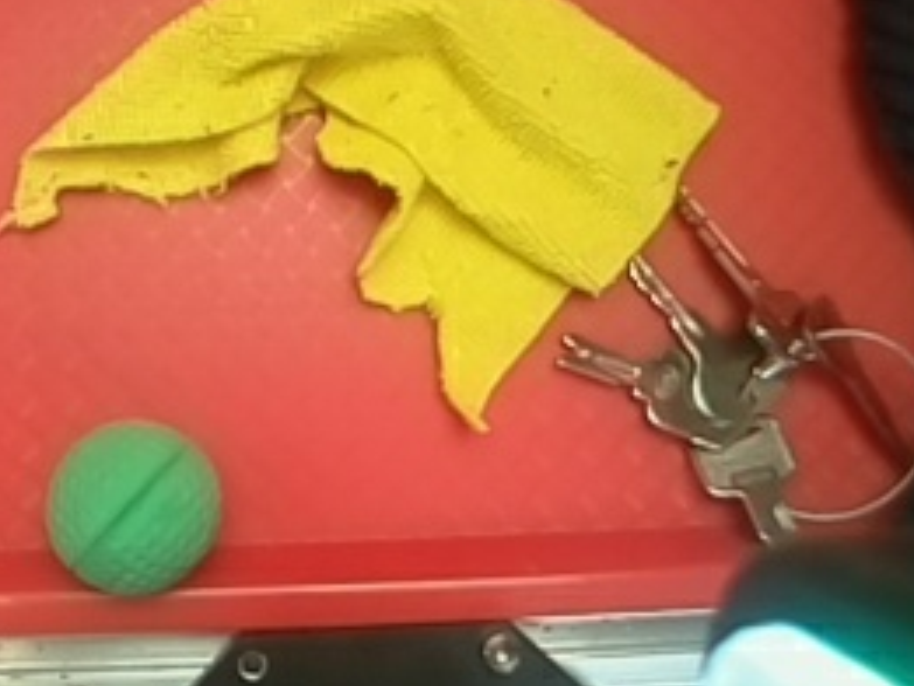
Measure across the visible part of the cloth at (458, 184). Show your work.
Actual size ≈ 13.8 cm
Endpoints: (140, 46), (631, 259)
Apparent size = √((631 − 140)² + (259 − 46)²) = 535 px
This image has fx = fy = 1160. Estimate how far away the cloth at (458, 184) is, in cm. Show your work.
Distance from the camera = focal length × actual size / apparent size = 1160 × 13.8 / 535 = 29.9 cm
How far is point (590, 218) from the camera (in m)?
0.30
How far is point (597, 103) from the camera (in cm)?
29.9
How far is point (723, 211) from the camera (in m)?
0.30
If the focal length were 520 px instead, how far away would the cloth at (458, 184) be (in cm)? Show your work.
Distance from the camera = focal length × actual size / apparent size = 520 × 13.8 / 535 = 13.4 cm
